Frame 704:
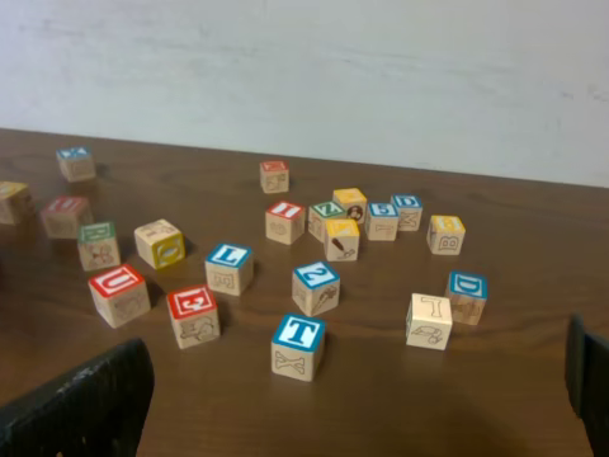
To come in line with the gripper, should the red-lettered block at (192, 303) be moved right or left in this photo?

right

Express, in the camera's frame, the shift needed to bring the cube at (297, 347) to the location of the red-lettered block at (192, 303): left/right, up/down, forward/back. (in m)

0.080 m left, 0.024 m up, 0.024 m forward

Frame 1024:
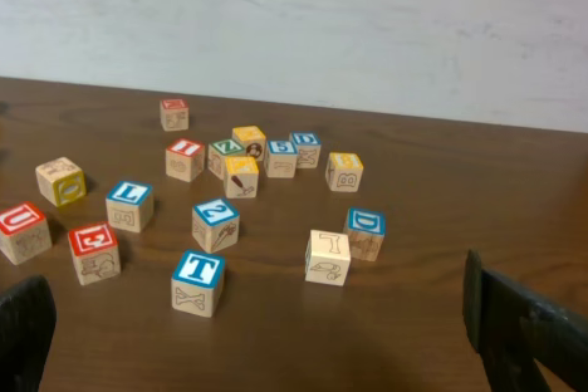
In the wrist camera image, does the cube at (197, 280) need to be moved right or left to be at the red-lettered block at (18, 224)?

left

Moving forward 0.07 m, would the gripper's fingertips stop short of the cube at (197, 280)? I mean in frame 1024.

yep

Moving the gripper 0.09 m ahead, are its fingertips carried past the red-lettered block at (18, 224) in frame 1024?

nope

